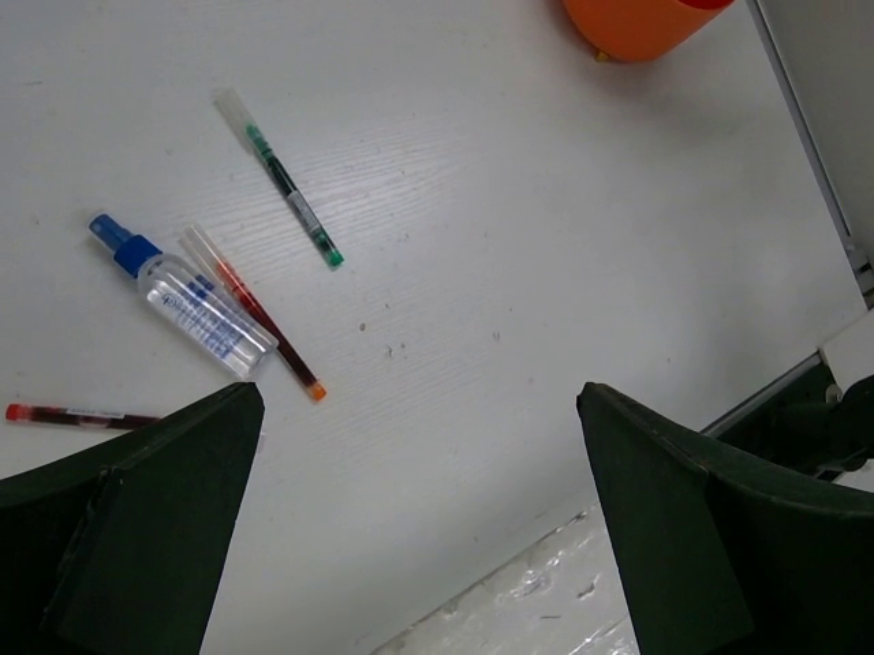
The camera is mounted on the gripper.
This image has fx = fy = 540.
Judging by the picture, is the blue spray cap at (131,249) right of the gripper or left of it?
Left
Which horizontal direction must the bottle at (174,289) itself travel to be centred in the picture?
Right
